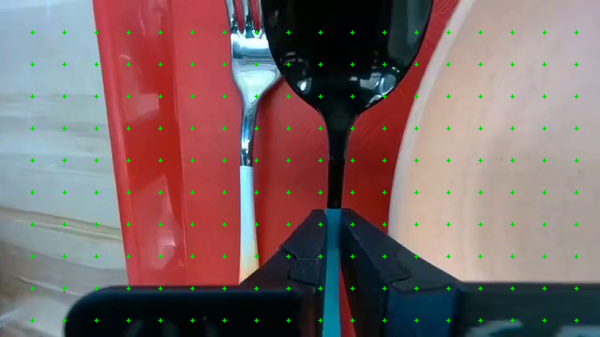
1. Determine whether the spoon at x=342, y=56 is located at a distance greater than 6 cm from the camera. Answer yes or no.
yes
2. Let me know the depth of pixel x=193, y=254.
approximately 16.0 cm
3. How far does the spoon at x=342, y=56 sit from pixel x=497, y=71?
approximately 4.8 cm
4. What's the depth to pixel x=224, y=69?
approximately 13.2 cm
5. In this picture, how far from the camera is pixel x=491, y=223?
approximately 10.4 cm
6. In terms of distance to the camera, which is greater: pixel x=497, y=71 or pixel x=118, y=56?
pixel x=118, y=56
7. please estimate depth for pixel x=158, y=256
approximately 15.3 cm
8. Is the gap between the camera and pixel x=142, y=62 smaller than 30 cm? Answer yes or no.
yes
